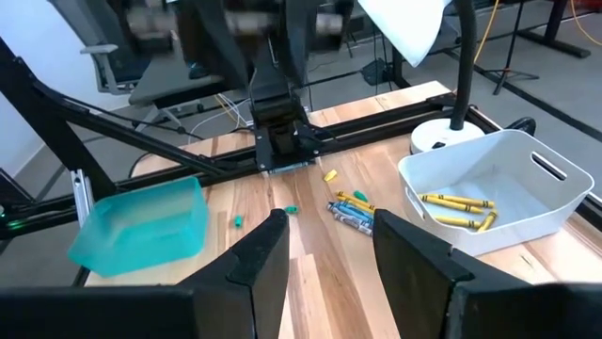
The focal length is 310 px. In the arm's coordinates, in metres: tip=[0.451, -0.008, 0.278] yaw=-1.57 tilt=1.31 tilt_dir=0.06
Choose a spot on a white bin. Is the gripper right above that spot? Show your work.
White bin: at (546, 201)
Going straight down, the gripper lands: below the image
Error right in the image ≈ 0.271 m
Error up in the image ≈ 0.232 m
Image right, in the arm's axes = (cos(yaw), sin(yaw)) = (cos(-1.57), sin(-1.57)) = (0.001, -1.000)
Image up, in the arm's axes = (-sin(yaw), cos(yaw)) = (1.000, 0.001)
Move = error right × image right + error up × image up = 0.271 × (0.001, -1.000) + 0.232 × (1.000, 0.001) = (0.232, -0.271) m
Target = tip + move = (0.451, -0.008) + (0.232, -0.271) = (0.683, -0.279) m
Length of the move = √(0.232² + (-0.271)²) = 0.357 m
Lined up (within 0.02 m)? 0.357 ≥ 0.02, so no
